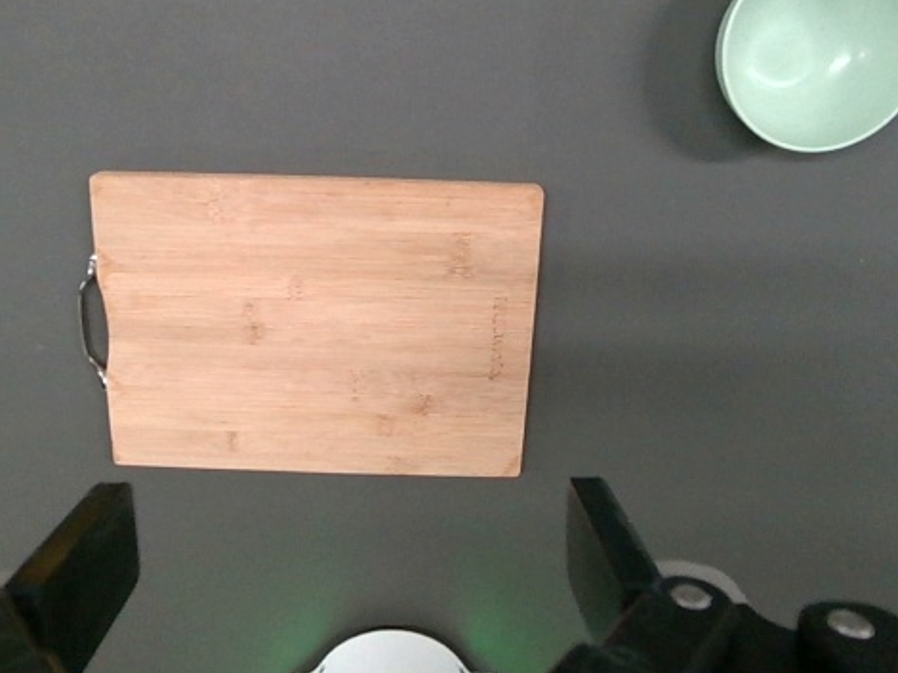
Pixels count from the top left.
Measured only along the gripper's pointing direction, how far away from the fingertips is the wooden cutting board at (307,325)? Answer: 398 millimetres ahead.
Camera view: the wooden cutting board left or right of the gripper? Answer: Easy: left.
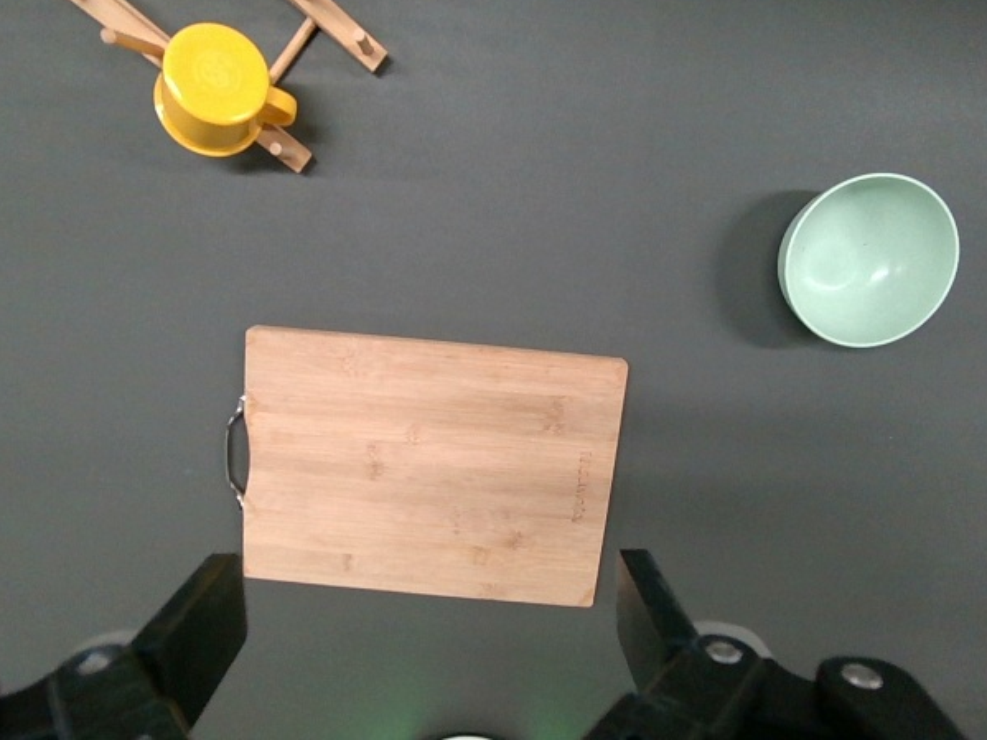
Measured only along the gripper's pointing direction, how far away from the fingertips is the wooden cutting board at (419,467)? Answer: 402 millimetres ahead.
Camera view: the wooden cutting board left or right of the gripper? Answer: Easy: left.
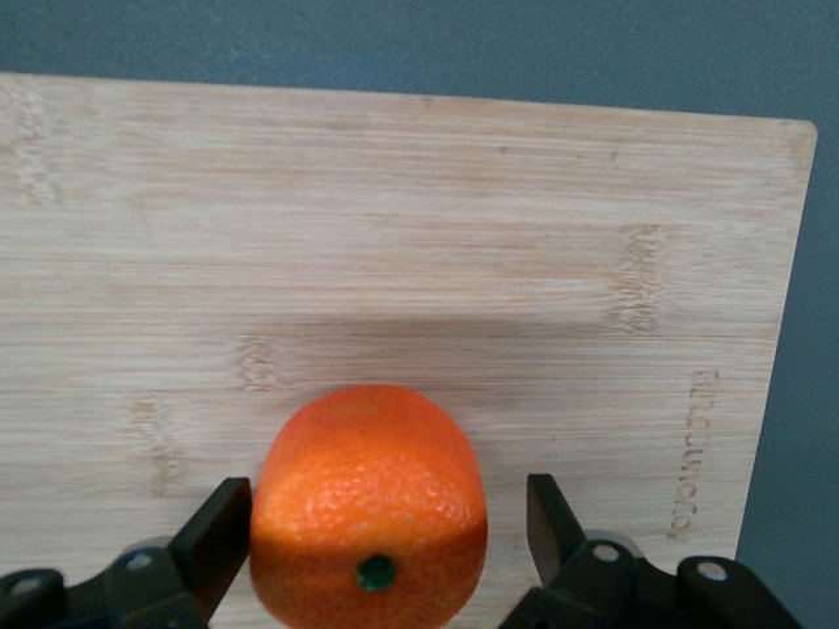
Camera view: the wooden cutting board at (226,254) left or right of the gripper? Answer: Easy: left.
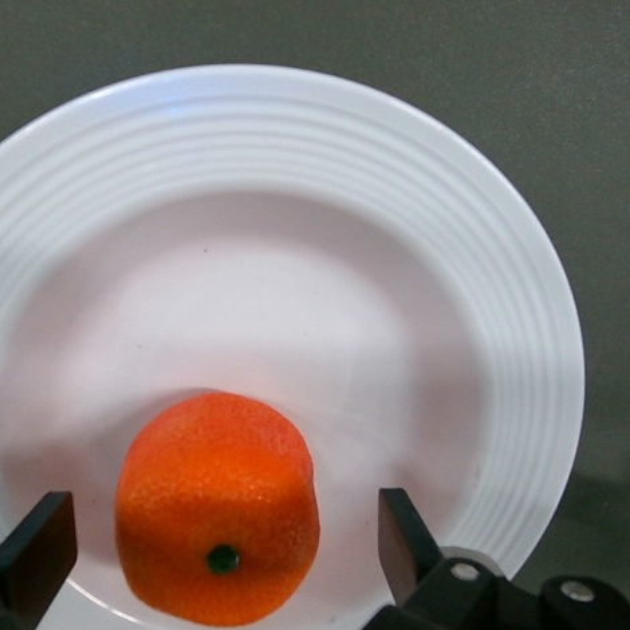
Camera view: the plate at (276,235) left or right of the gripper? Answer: Easy: right.
